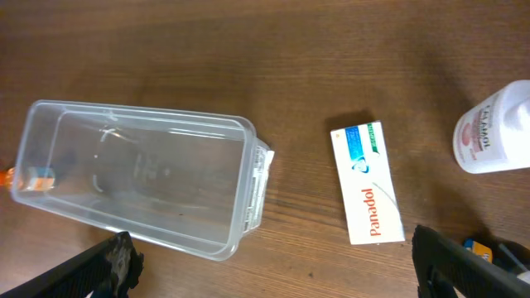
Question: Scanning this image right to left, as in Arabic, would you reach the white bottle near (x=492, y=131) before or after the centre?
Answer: before

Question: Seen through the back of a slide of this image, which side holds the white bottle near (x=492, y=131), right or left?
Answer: left

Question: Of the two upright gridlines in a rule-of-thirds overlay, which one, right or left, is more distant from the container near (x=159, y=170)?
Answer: right

